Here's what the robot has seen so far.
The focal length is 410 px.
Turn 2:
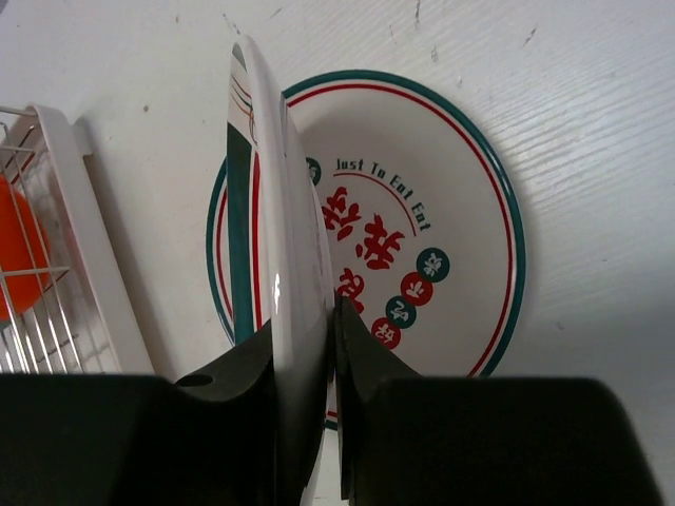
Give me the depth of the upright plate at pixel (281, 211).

I'd estimate 3.7 in.

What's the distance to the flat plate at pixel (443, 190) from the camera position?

Estimated at 8.4 in.

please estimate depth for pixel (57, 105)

About 16.0 in.

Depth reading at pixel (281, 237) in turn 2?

I'd say 3.7 in.

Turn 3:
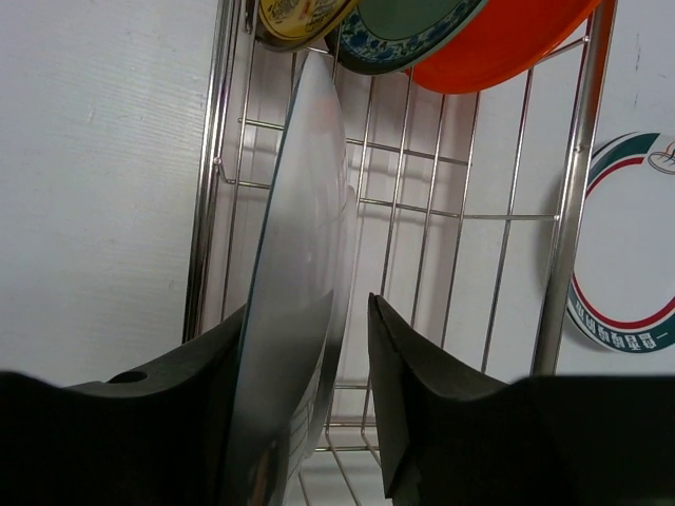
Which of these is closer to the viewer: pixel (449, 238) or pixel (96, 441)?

Pixel (96, 441) is nearer.

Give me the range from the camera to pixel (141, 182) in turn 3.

Somewhere near 11.0 in.

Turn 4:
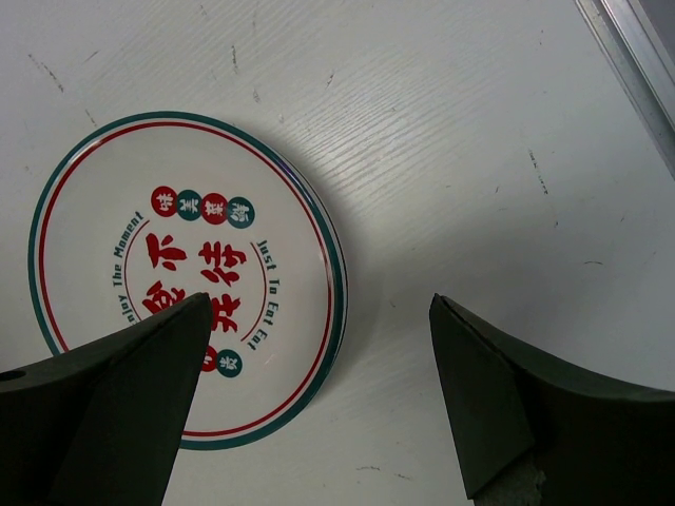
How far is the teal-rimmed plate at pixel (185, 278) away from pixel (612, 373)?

Estimated: 10.1 in.

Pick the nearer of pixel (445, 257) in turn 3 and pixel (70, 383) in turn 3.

Pixel (70, 383) in turn 3, by the look of it.

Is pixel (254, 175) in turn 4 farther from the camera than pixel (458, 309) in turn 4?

Yes

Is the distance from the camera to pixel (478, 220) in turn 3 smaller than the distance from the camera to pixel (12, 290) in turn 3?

No

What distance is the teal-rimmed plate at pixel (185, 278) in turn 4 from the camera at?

10.0 in.

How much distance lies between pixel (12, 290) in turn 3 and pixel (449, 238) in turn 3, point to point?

About 12.5 in, straight-line.

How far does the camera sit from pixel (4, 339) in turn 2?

Estimated at 20.3 in.

